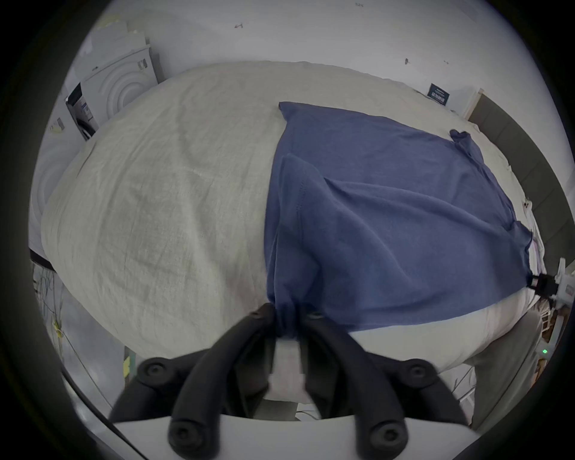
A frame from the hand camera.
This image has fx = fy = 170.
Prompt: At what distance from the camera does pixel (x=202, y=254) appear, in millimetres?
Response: About 129 millimetres.

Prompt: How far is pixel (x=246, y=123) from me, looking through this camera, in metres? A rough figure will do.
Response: Maybe 0.22 metres.

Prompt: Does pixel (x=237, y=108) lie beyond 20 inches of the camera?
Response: No

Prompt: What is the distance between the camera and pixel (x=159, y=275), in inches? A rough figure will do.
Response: 5 inches from the camera.

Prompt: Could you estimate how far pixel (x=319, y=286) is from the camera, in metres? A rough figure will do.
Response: Roughly 0.13 metres.

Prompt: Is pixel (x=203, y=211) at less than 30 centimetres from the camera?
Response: Yes

